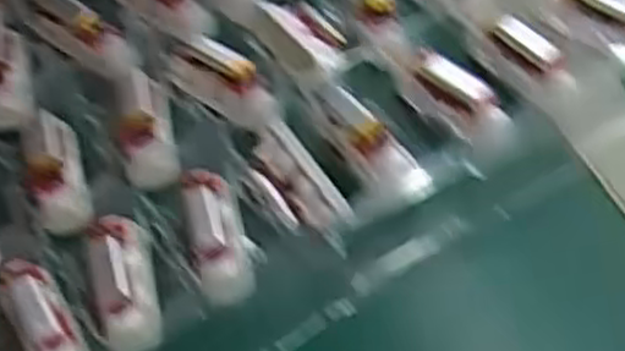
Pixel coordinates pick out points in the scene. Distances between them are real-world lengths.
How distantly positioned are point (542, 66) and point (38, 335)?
249 millimetres

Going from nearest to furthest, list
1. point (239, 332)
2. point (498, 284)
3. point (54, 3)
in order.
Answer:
1. point (239, 332)
2. point (498, 284)
3. point (54, 3)

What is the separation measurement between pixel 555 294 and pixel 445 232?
2.47 inches

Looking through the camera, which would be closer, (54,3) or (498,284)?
(498,284)

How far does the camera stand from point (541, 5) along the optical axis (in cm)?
45.1

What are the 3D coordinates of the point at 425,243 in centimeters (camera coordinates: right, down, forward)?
(4.9, 3.0, 39.1)

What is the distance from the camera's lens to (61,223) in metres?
0.405

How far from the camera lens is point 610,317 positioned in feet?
1.349

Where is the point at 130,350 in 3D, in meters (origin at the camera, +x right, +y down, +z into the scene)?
(-0.073, 0.070, 0.366)

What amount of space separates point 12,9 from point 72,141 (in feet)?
0.311

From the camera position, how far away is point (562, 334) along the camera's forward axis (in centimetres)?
41.5

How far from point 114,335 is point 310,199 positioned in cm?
9.8

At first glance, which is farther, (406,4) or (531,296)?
(406,4)

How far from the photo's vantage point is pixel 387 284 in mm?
396

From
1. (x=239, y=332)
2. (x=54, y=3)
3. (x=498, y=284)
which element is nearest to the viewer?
(x=239, y=332)

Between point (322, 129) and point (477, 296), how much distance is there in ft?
0.338

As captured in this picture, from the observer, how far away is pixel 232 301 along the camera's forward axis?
0.375m

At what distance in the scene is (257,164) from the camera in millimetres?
406

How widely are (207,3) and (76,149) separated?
10.1cm

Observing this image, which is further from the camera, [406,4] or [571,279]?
[406,4]

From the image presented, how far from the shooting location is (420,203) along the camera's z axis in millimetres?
385

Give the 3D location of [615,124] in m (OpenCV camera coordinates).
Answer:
(0.141, -0.024, 0.416)

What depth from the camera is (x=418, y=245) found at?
15.41 inches
